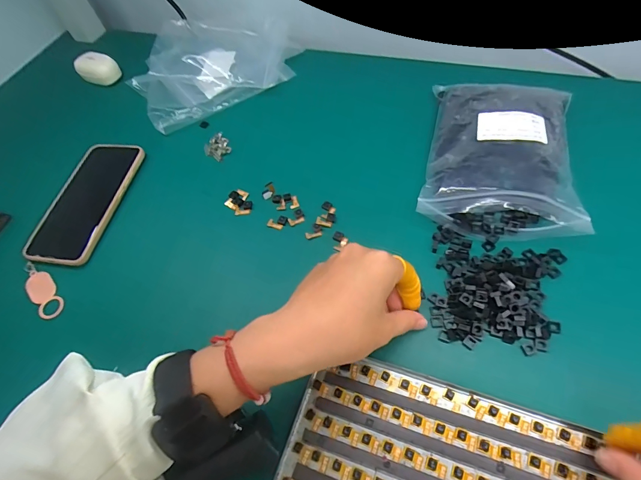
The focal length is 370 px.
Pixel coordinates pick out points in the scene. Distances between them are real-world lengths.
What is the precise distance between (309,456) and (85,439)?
0.145m

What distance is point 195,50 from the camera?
1.799ft

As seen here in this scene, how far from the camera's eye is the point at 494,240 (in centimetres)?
33.4

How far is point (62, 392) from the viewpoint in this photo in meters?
0.219

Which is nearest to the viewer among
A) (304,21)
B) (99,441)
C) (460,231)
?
(99,441)

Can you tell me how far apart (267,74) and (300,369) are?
0.405 metres

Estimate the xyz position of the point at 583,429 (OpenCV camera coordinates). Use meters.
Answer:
(0.181, 0.131, 0.256)

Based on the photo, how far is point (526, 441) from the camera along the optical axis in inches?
10.13

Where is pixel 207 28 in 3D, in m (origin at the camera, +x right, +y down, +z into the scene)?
(-0.171, -0.320, 0.564)

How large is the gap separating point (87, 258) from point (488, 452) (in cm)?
40.3

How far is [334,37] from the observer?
757 mm

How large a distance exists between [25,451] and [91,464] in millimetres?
40

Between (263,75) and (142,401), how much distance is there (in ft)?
1.396

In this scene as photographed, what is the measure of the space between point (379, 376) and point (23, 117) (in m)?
0.576

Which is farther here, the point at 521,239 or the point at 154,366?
the point at 521,239

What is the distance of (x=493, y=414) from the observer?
0.877ft

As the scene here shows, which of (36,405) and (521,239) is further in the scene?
(521,239)

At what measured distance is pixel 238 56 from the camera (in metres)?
0.541

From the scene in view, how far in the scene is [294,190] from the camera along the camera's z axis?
409mm

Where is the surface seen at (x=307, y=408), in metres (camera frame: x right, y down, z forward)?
(-0.010, 0.130, 0.287)

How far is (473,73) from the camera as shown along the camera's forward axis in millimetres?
519

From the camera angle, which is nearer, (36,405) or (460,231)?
(36,405)

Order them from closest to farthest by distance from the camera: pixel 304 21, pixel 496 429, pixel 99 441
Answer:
pixel 99 441 → pixel 496 429 → pixel 304 21
